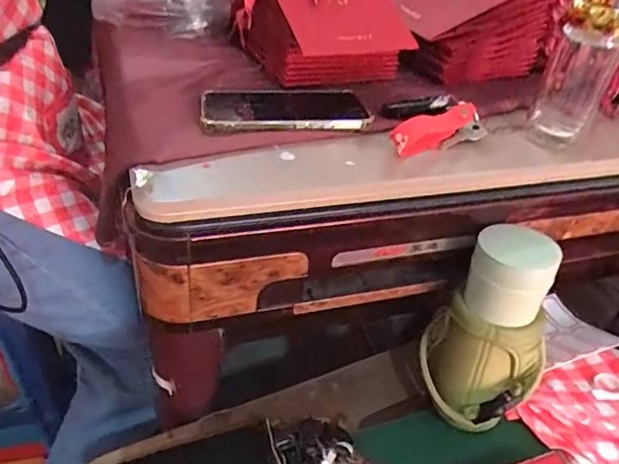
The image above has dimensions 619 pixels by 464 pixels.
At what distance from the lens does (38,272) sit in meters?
0.587

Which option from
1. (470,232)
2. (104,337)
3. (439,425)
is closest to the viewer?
(470,232)

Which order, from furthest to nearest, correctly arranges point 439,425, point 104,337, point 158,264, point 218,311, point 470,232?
point 104,337
point 439,425
point 470,232
point 218,311
point 158,264

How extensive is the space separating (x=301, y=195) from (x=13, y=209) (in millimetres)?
370

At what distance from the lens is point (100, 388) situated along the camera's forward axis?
2.290 feet

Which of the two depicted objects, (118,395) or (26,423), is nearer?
(118,395)

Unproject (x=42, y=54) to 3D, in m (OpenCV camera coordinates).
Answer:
(-0.347, -0.231, 0.648)

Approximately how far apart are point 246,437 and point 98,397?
0.311 meters

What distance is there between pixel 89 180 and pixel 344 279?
1.411 ft

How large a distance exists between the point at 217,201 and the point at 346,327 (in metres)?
0.242

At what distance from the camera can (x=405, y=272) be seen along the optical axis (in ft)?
1.631

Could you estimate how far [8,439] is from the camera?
2.597ft

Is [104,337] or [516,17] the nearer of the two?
[516,17]

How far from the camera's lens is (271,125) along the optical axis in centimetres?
46.7

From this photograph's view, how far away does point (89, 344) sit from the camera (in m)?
0.659

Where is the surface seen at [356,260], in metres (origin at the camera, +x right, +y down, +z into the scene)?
(0.041, 0.025, 0.464)

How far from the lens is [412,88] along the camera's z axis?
608 mm

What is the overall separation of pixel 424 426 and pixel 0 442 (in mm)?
667

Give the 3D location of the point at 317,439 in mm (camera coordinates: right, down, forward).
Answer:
(8, 204, 513)

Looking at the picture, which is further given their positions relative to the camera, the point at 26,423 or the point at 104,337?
the point at 26,423

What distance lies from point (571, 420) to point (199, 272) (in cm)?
42.6

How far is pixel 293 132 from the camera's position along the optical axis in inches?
18.47

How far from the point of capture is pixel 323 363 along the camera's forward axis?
0.599 m
